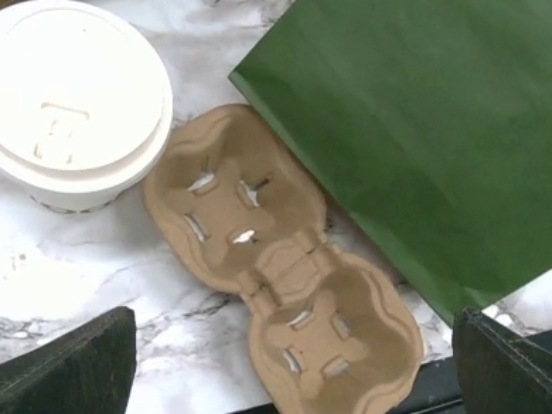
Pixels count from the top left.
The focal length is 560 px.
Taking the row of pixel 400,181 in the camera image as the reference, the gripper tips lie below it.
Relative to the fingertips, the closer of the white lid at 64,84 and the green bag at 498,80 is the white lid.
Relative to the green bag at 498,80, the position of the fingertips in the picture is lower.
